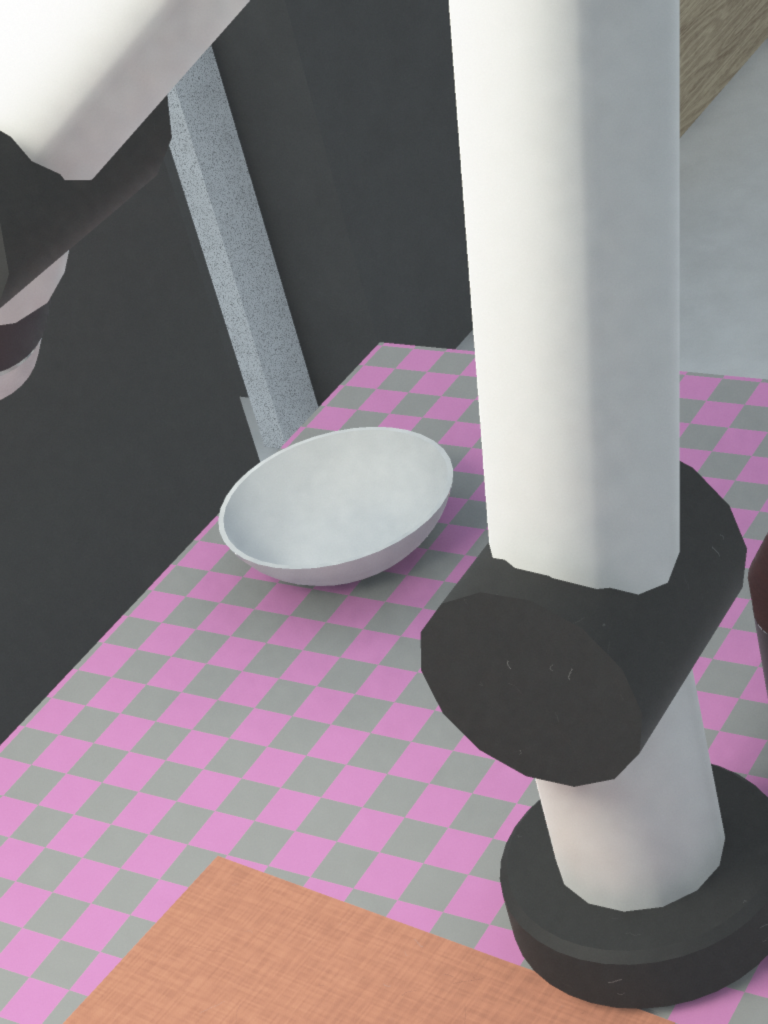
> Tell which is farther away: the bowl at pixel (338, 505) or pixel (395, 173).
pixel (395, 173)
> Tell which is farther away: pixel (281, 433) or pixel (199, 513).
pixel (281, 433)
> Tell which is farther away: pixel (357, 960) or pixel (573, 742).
pixel (357, 960)
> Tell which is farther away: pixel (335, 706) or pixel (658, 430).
pixel (335, 706)
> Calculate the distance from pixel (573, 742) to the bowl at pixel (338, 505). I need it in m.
0.458 m
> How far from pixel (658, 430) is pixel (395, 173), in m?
1.733 m
